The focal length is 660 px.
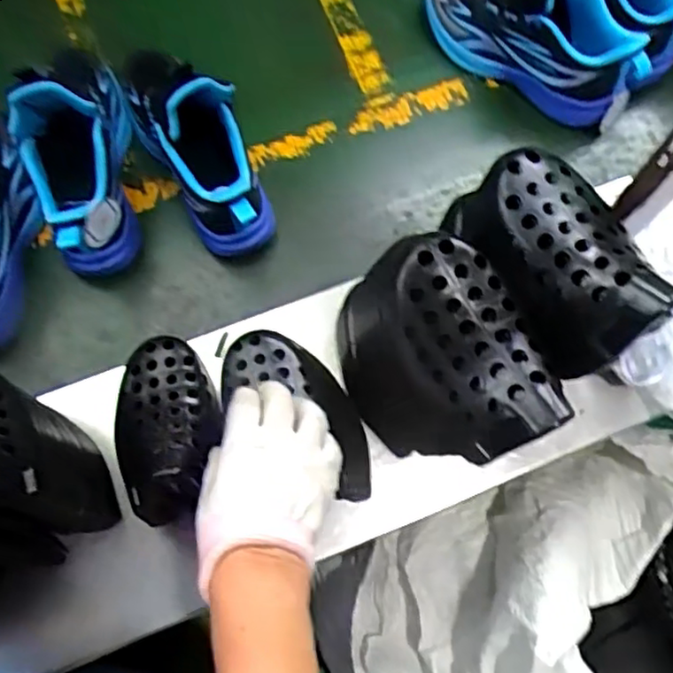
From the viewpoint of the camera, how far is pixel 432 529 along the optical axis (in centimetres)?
87.8

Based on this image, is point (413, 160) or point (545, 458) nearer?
point (545, 458)

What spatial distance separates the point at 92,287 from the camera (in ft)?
2.351

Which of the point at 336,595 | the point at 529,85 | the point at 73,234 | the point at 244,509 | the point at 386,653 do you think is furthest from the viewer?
the point at 336,595

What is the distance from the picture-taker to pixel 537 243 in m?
0.430

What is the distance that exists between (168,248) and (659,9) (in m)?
0.573

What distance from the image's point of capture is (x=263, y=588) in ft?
1.194

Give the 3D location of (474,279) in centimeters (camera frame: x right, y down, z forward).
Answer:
(9.1, -3.8, 43.8)

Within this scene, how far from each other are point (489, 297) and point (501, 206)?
0.066 meters

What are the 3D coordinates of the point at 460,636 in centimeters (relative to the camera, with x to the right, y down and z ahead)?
(16.1, 39.1, 86.2)

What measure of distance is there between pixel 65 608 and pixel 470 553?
506 mm

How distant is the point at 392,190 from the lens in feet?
2.506

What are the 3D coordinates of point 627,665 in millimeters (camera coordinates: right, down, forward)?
(340, 384, 772)

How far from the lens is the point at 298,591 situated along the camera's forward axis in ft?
1.212

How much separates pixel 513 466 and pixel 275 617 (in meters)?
0.328

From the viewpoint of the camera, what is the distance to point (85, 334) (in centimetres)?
68.9

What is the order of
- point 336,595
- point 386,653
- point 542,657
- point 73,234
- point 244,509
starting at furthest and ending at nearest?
point 336,595 > point 386,653 > point 542,657 > point 73,234 > point 244,509

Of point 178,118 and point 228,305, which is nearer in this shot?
point 178,118

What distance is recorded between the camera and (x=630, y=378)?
61.6cm

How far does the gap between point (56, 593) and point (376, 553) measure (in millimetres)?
435

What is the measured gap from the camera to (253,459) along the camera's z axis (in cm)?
41.1

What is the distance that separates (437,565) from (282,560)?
54.9cm
